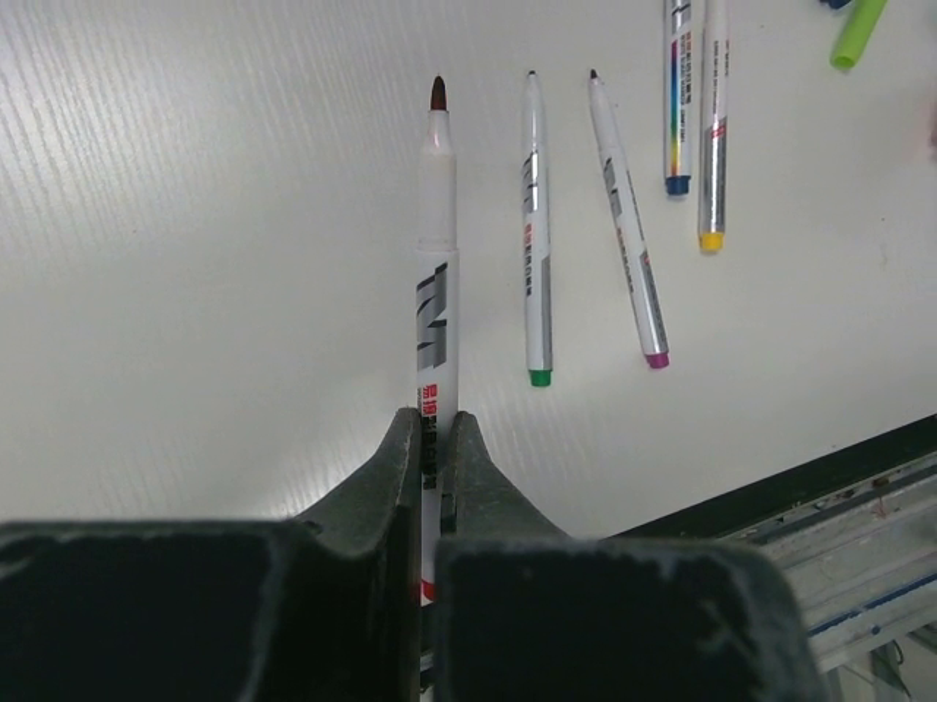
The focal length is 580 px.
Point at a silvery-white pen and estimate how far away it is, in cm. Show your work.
Pixel: (535, 179)
Endpoints: (532, 70), (539, 386)
Size in pixels = √((539 - 532)² + (386 - 70)²) = 316 px
Physical size ≈ 13.2 cm
Distance from the camera = focal length × physical size / size in pixels = 580 × 13.2 / 316 = 24.2 cm
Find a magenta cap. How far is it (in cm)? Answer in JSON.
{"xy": [659, 361], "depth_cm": 26.1}
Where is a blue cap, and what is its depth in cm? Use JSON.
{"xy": [678, 183], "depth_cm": 25.2}
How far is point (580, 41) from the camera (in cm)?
23.8
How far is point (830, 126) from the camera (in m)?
0.28
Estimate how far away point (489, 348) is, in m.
0.25
